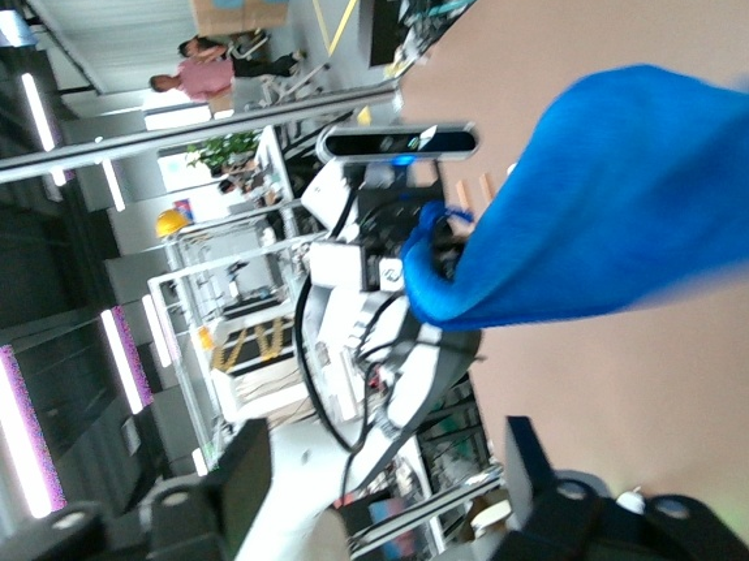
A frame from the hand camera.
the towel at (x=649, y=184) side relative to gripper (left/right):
right
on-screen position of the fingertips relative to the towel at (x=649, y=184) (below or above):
below
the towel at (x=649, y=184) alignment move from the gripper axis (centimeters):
right 12, up 8
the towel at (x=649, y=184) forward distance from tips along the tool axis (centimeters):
9
